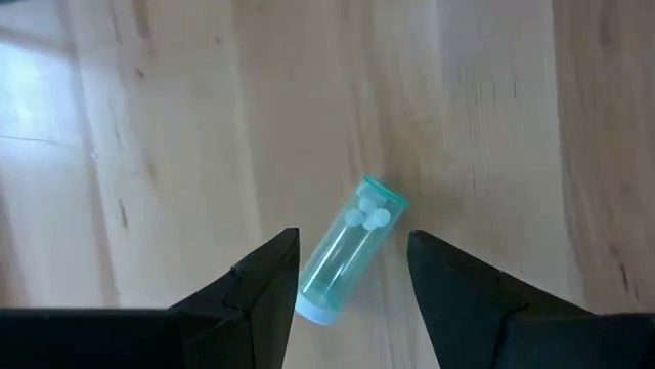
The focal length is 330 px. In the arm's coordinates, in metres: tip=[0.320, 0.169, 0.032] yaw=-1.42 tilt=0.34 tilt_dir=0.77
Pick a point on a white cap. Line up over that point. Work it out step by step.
White cap: pixel (321, 316)
Going straight down, the gripper lands at: (369, 227)
Error right in the image ≈ -0.020 m
Error up in the image ≈ -0.038 m
Image right, in the arm's axes = (cos(yaw), sin(yaw)) = (cos(-1.42), sin(-1.42)) = (0.150, -0.989)
Image up, in the arm's axes = (-sin(yaw), cos(yaw)) = (0.989, 0.150)
Move = error right × image right + error up × image up = -0.020 × (0.150, -0.989) + (-0.038) × (0.989, 0.150) = (-0.041, 0.014) m
Goal = tip + move = (0.320, 0.169) + (-0.041, 0.014) = (0.279, 0.183) m
Length of the move = √((-0.041)² + 0.014²) = 0.043 m
Already lined up (within 0.02 m)? 0.043 ≥ 0.02, so no
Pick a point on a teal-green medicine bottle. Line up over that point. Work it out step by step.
Teal-green medicine bottle: pixel (374, 208)
Going straight down, the gripper lands at: (369, 227)
Error right in the image ≈ 0.002 m
Error up in the image ≈ 0.008 m
Image right, in the arm's axes = (cos(yaw), sin(yaw)) = (cos(-1.42), sin(-1.42)) = (0.150, -0.989)
Image up, in the arm's axes = (-sin(yaw), cos(yaw)) = (0.989, 0.150)
Move = error right × image right + error up × image up = 0.002 × (0.150, -0.989) + 0.008 × (0.989, 0.150) = (0.008, -0.001) m
Goal = tip + move = (0.320, 0.169) + (0.008, -0.001) = (0.328, 0.168) m
Length of the move = √(0.008² + (-0.001)²) = 0.008 m
Already lined up (within 0.02 m)? 0.008 < 0.02, so yes
